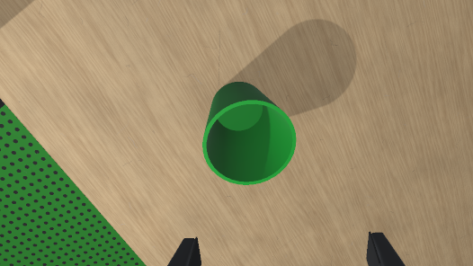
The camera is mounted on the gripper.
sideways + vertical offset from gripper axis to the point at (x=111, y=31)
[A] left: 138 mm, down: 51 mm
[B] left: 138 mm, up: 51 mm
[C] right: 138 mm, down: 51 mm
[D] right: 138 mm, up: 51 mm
B
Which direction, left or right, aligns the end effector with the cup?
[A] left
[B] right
A
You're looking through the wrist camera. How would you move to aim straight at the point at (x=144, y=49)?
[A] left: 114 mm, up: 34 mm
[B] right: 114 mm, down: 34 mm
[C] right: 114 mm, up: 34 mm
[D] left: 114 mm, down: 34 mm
A
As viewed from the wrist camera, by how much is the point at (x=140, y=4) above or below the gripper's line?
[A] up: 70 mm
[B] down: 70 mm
A
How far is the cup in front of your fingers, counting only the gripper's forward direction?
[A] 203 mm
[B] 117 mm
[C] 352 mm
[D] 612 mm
A
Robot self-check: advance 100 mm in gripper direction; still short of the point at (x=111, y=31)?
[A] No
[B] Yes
B
